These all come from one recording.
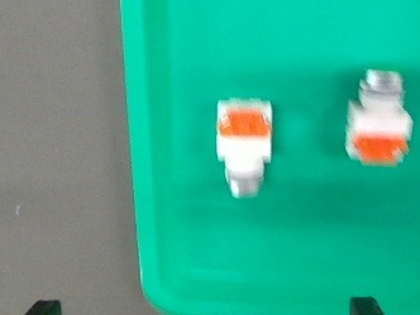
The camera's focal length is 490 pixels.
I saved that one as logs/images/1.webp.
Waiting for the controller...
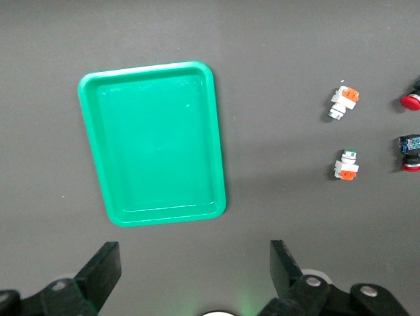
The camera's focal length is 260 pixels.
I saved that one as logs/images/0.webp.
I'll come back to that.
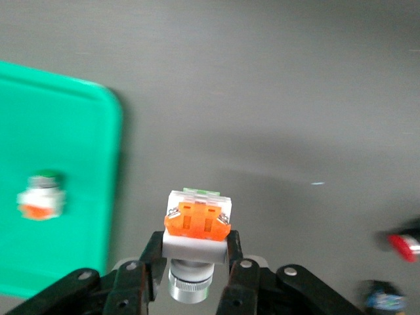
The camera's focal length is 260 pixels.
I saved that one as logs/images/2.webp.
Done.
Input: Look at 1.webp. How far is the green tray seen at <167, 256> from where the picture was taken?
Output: Roughly 15.4 inches.
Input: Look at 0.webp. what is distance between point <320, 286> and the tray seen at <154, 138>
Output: Close to 19.2 inches.
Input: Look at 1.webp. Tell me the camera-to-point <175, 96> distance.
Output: Somewhere near 14.0 inches.
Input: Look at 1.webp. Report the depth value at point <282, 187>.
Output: Its depth is about 14.7 inches.
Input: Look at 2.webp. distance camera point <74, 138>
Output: 13.0 inches or so.
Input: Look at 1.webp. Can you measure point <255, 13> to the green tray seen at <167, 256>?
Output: Just about 7.7 inches.
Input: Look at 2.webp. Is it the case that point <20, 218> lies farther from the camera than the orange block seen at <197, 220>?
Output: yes
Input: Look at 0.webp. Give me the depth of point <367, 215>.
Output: 23.7 inches or so.
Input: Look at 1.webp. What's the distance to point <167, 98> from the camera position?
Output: Its depth is about 13.9 inches.
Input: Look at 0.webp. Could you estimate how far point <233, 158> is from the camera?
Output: 22.2 inches, roughly.
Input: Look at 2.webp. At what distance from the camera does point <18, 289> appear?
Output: Its depth is about 14.9 inches.
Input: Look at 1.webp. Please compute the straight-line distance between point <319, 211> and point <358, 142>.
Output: Straight line: 3.0 inches.
